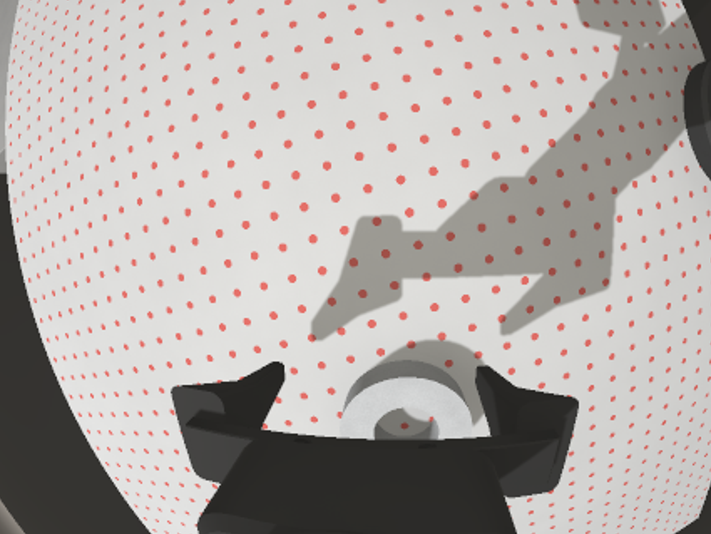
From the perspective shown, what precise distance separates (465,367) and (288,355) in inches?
3.59

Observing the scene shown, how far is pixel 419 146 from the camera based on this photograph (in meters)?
0.156

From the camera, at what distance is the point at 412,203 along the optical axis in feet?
0.529

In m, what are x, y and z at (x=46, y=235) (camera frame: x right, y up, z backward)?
(-0.222, 0.016, -0.189)

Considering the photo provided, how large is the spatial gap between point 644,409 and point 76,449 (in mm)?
2239

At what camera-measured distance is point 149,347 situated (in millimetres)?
191

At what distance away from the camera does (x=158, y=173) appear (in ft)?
0.563

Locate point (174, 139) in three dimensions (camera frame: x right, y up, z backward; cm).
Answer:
(-9.9, 6.5, -16.8)

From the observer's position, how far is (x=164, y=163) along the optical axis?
0.170 metres

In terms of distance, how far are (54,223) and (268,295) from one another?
171 millimetres

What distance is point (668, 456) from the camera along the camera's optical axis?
0.173 meters

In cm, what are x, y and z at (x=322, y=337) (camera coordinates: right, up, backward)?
(-1.7, -3.5, -17.7)

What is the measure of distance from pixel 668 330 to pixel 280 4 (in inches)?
11.63

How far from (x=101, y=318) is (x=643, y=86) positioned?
359 millimetres

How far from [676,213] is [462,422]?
171 mm

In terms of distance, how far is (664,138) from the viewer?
5.47 inches

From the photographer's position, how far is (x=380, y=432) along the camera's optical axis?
17.8 cm

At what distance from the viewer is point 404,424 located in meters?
0.182
